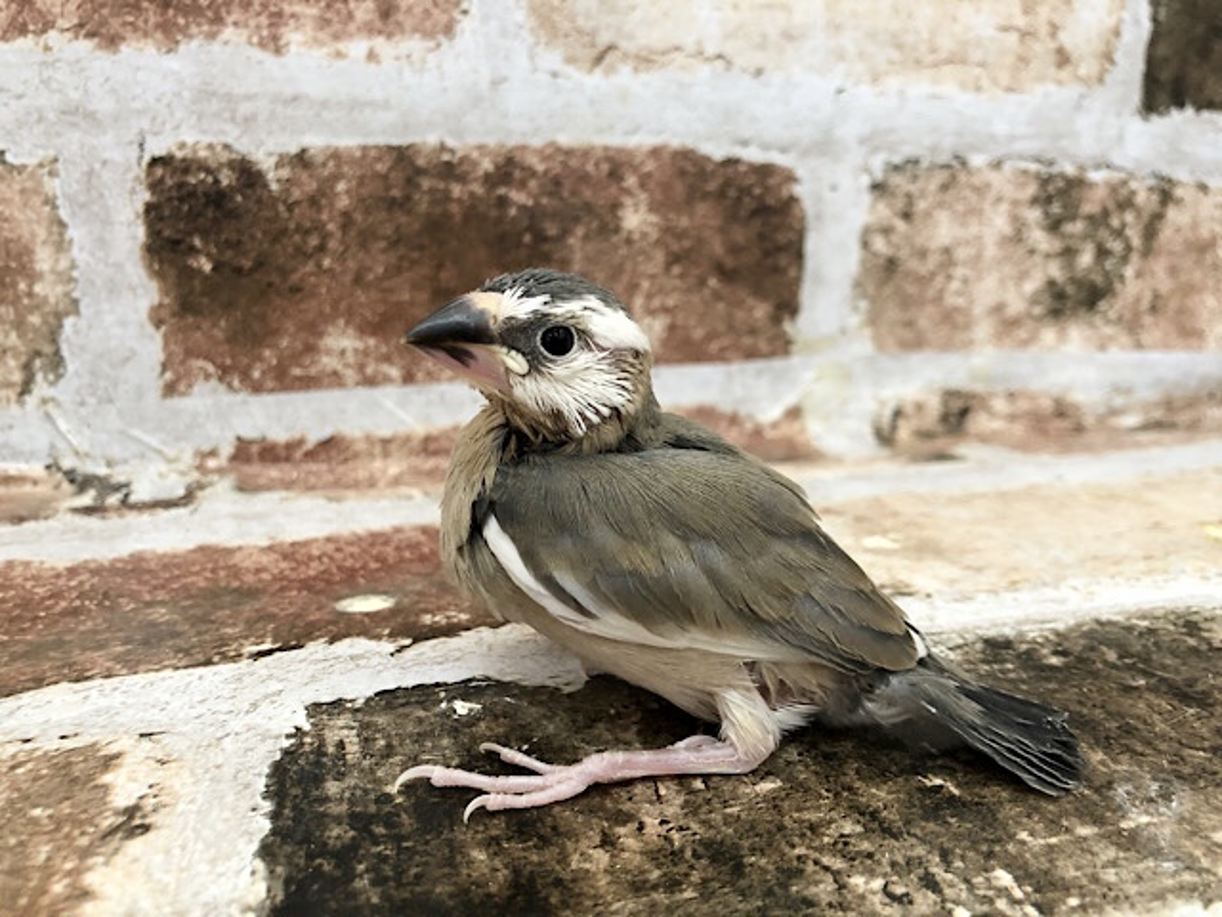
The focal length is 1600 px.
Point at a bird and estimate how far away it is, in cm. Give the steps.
Pixel: (671, 560)
Endpoints: (407, 342), (1066, 789)
Apparent size = sqrt((1066 - 407)^2 + (789 - 342)^2) = 796 px
Physical size ≈ 13.4 cm
Depth = focal length * physical size / apparent size = 1600 * 13.4 / 796 = 26.9 cm
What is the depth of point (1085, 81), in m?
0.395
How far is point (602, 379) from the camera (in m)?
0.283
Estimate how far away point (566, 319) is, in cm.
28.0
